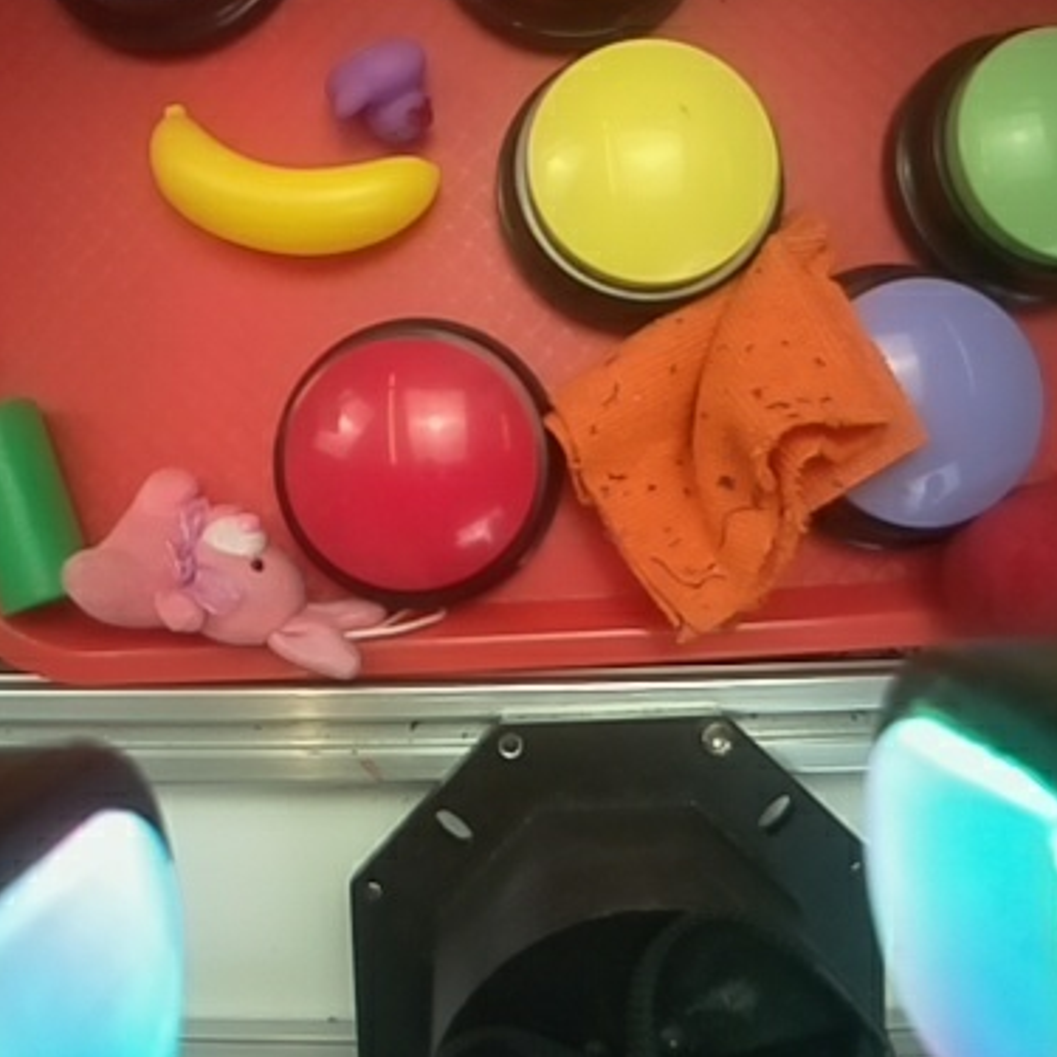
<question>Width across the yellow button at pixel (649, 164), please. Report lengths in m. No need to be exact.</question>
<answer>0.08 metres</answer>
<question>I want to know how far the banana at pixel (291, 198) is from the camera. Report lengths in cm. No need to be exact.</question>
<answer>27 centimetres</answer>
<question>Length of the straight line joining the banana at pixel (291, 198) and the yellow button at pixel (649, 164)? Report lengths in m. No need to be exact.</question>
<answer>0.10 metres</answer>
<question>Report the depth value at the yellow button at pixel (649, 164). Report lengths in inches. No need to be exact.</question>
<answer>10 inches</answer>
